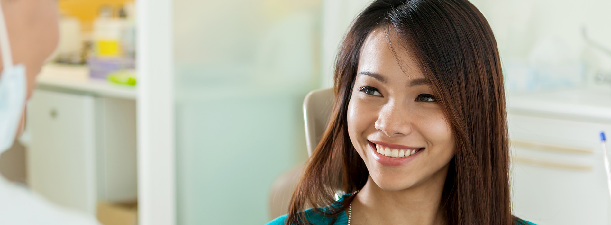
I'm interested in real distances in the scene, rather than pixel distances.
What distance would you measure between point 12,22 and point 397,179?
1096 mm

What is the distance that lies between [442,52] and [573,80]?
1.67 meters

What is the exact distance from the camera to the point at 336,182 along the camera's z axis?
106 cm

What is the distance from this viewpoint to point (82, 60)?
2631mm

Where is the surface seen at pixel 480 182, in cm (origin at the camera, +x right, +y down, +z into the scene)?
(29, 12, 88)

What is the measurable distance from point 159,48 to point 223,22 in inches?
12.0

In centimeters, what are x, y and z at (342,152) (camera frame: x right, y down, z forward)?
(7, 7, 100)

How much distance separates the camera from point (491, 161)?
90cm

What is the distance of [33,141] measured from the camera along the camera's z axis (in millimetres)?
2223

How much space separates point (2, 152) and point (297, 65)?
4.09 feet

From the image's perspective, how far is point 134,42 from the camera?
2.58 metres

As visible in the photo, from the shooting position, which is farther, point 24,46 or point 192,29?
point 192,29

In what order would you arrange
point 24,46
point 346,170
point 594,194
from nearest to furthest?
point 346,170 → point 24,46 → point 594,194

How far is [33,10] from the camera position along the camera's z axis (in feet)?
4.82

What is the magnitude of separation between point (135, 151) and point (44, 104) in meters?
0.44

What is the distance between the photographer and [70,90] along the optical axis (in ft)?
7.62

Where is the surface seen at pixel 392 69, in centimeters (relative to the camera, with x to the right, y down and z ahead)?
(13, -6, 80)

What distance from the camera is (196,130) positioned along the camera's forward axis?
1973 mm

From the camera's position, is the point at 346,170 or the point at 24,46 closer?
the point at 346,170

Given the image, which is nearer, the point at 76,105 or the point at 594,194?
the point at 594,194

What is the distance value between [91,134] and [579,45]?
2.11 m

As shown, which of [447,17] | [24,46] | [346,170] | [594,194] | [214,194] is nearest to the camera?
[447,17]

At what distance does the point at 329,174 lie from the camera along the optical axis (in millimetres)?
1019
